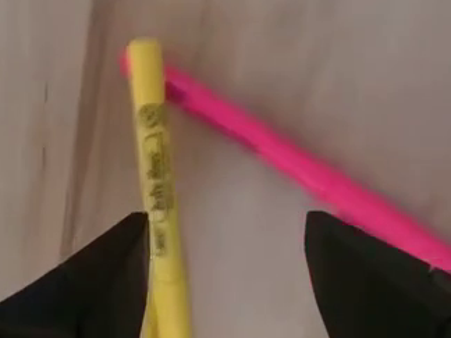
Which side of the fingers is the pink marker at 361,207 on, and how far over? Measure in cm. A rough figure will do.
right 4
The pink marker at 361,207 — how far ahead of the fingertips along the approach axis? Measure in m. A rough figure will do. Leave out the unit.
0.03
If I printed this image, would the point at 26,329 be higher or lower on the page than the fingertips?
lower
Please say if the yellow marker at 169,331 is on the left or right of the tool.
left
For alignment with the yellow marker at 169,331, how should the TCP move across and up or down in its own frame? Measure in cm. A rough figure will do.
left 2, down 5
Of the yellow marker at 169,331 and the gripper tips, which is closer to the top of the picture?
the gripper tips
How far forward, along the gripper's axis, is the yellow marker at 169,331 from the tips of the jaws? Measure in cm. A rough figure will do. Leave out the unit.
3
